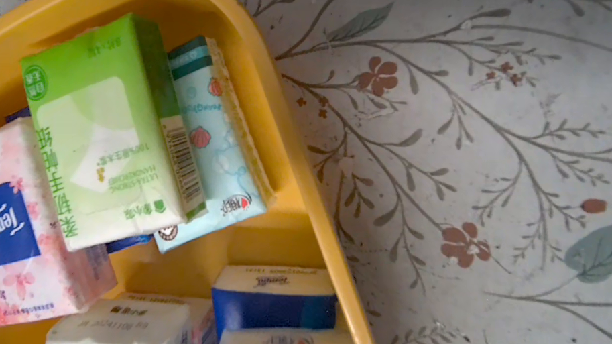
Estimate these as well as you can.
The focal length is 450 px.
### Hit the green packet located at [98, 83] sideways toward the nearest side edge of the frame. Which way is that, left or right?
Left.

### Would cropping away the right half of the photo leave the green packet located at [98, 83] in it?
Yes.

